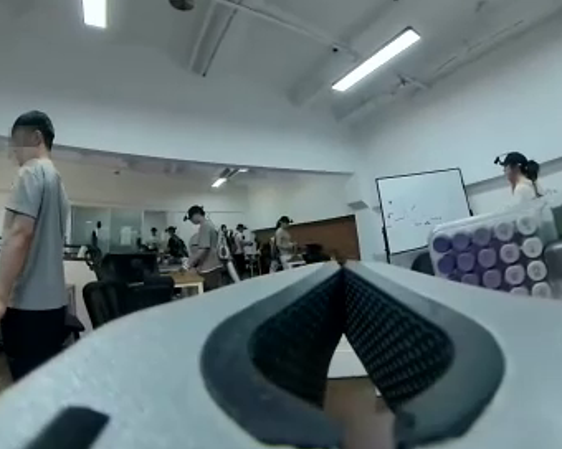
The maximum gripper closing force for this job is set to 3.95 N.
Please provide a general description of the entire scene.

The photograph shows an indoor room with white walls and bright ceiling lights, seen past the dark, textured jaws of a gripper in the foreground. Several people wearing dark headwear are standing about the room, some of them near tables. A whiteboard stands towards the right, and a clear container of purple and whitish round-ended items is visible near the right edge.

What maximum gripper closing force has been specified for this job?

3.95 N

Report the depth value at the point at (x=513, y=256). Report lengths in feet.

0.5 ft.

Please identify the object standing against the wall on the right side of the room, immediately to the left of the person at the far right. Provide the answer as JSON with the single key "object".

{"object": "whiteboard"}

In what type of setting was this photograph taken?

It was taken indoors, in a large white-walled workroom.

